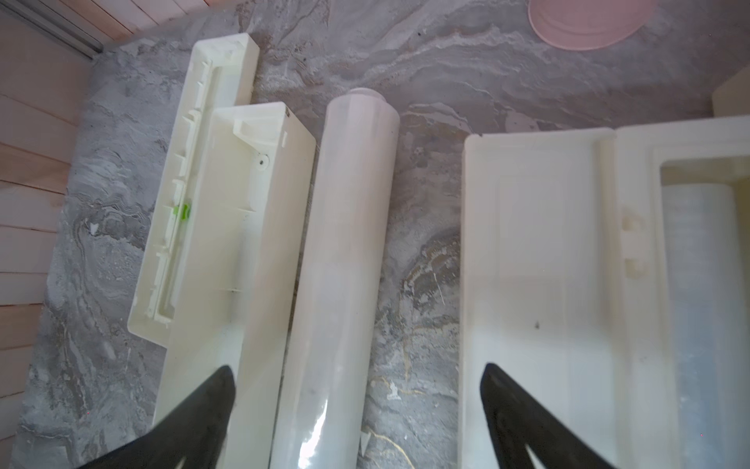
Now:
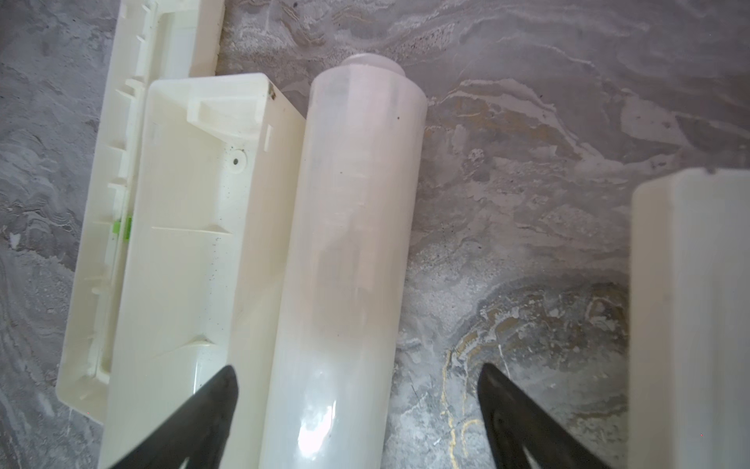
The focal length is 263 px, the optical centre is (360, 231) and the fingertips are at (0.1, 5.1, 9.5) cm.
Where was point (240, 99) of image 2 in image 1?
[267, 118]
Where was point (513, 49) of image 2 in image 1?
[441, 84]
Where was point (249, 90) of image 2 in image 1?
[273, 113]
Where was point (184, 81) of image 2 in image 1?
[232, 108]
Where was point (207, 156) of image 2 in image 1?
[243, 159]
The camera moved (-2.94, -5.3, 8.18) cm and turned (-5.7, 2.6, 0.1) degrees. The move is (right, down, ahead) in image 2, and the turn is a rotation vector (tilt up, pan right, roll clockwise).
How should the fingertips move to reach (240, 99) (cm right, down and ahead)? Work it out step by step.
Same point in image 1: (267, 118)
Lens distortion: small, but non-square pixels can throw off triangulation
Depth by eye ≈ 15.0 cm
Right of the camera ≈ -6.9 cm
Down from the camera ≈ -7.0 cm
From the fingertips = (right, down, depth) - fingertips = (-6.9, -7.0, 15.0) - (0.1, 5.1, 9.5) = (-7.0, -12.1, 5.5) cm
Between the fingers? no
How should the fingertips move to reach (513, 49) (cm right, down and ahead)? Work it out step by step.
Same point in image 1: (441, 84)
Lens distortion: small
Corrected for the turn = (441, 84) rotated by (5.7, -2.6, -0.1) degrees = (433, 50)
Parallax in x = 433 - 513 = -80 px
Pixels from centre = 433 - 360 = 73 px
Depth = (focal length · move right - pixels from centre · move ahead) / parallax = (263 · (-2.94) - 73 · 8.18) / (-80) = (-773.22 - 597.14) / (-80) = -1370.36 / (-80) = 17.1 cm
Right of the camera ≈ 10.0 cm
Down from the camera ≈ -11.0 cm
From the fingertips = (right, down, depth) - fingertips = (10.0, -11.0, 17.1) - (0.1, 5.1, 9.5) = (9.9, -16.1, 7.6) cm
Between the fingers? no
